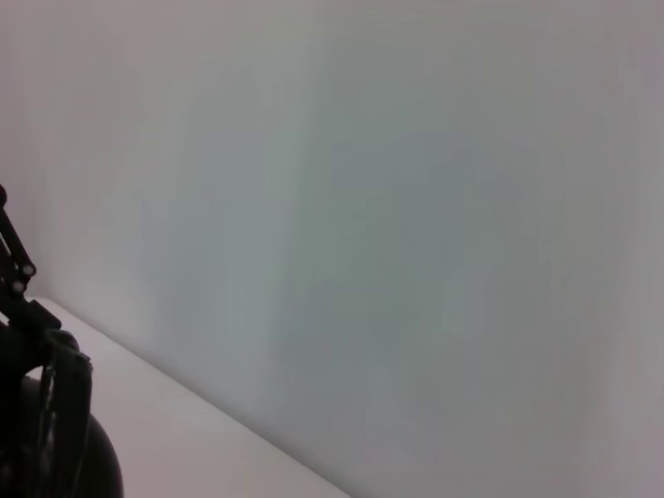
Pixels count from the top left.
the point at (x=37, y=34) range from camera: 27.1 inches
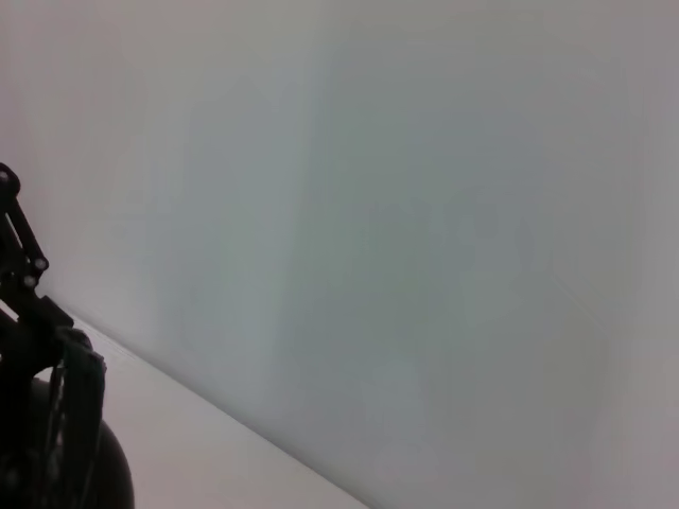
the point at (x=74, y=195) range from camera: 27.1 inches
